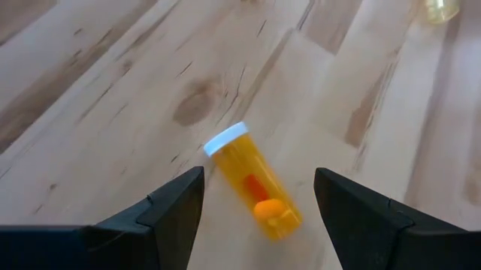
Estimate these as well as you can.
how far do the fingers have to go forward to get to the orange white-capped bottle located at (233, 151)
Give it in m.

0.03

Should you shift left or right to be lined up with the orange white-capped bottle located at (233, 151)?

left

